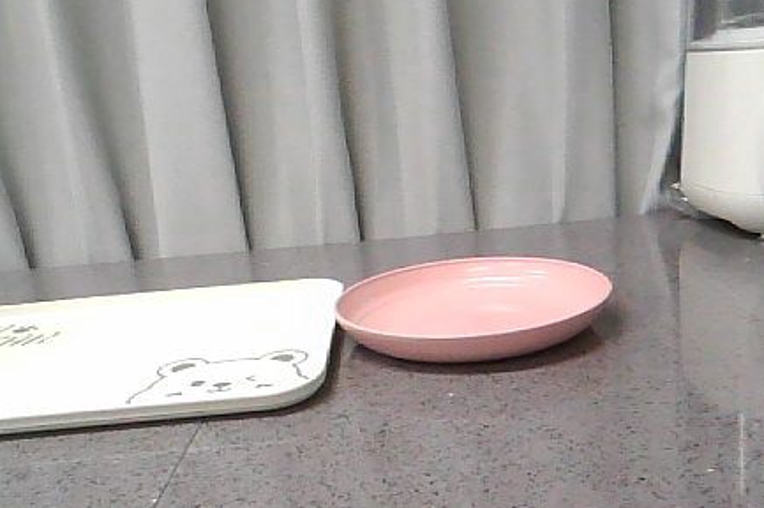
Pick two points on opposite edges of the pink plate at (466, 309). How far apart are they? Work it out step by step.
Real size ≈ 19.0 cm
Opposite edges: (337, 309), (599, 309)
Size in the image = 599 − 337 = 262 px
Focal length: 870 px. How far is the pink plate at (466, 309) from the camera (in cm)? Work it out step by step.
Distance = focal length × real size / size in the image = 870 × 19.0 / 262 = 63.1 cm
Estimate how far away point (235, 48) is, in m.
0.930
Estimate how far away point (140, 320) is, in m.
0.731
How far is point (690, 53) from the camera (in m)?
0.845
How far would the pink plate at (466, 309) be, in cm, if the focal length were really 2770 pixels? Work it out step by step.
Distance = focal length × real size / size in the image = 2770 × 19.0 / 262 = 200.9 cm
